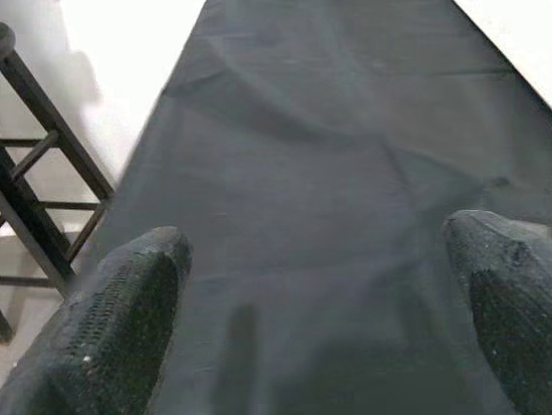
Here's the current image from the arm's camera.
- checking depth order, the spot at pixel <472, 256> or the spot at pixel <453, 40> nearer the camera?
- The spot at pixel <472, 256>.
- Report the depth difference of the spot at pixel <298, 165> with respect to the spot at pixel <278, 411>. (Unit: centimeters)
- 12 centimetres.
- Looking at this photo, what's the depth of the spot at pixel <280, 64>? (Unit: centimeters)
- 41 centimetres.
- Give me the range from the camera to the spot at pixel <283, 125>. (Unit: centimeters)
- 33 centimetres.
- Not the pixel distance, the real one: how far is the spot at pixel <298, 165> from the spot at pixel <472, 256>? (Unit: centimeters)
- 21 centimetres.
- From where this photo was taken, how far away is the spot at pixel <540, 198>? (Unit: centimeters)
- 25 centimetres.
